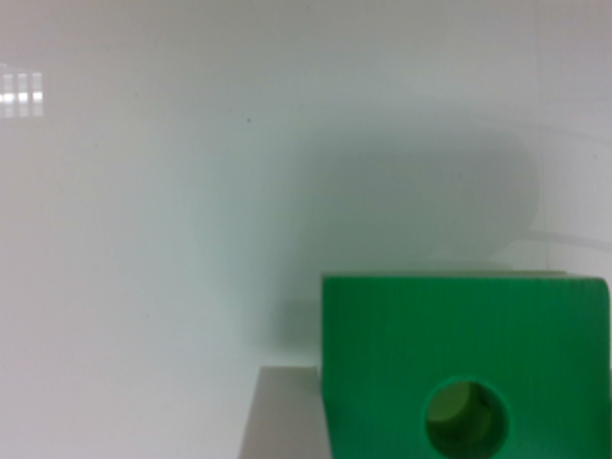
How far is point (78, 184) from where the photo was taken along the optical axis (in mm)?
165

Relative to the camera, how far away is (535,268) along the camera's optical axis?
0.166 m

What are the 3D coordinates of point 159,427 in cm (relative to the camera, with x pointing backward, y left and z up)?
(-16.6, 4.1, -5.5)

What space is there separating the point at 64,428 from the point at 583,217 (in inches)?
6.10

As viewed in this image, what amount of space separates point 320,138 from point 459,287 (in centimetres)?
7.0

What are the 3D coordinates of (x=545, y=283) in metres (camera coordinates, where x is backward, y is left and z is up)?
(-0.110, -0.044, -0.010)

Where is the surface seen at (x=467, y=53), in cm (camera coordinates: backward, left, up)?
(-16.4, -4.4, 4.8)

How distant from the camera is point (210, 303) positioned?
0.166 m

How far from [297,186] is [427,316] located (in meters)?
0.067

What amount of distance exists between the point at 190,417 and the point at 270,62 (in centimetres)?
10.1

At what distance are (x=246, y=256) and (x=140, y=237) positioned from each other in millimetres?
30

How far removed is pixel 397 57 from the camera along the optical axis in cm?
16.4

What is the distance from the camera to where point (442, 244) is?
0.166m

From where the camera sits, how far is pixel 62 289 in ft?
0.543

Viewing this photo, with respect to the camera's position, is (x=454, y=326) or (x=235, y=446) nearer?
(x=454, y=326)

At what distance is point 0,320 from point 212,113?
3.21 inches

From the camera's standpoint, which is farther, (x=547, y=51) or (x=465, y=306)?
(x=547, y=51)

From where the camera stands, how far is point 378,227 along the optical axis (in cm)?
16.5

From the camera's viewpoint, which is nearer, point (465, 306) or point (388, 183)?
point (465, 306)

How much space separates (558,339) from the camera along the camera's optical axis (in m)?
0.110

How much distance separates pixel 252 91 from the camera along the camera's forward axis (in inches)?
6.47
